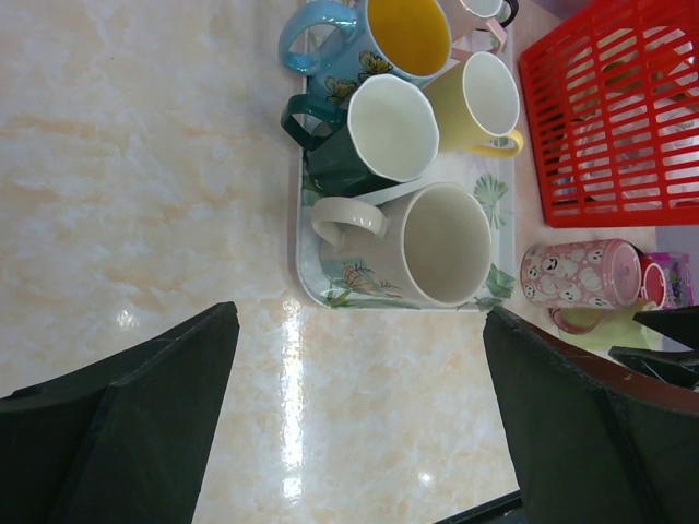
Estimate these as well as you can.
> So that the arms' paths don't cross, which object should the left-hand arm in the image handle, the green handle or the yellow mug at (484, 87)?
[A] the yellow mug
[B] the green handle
B
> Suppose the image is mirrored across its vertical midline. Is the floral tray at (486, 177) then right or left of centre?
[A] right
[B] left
B
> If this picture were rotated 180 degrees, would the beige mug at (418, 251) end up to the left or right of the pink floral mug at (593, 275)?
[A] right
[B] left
A
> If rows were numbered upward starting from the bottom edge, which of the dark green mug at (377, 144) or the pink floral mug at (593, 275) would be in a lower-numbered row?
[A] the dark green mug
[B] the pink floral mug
B
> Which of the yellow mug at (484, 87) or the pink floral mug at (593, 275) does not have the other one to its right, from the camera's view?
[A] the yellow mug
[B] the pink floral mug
B
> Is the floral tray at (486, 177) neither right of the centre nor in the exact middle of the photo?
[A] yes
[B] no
B
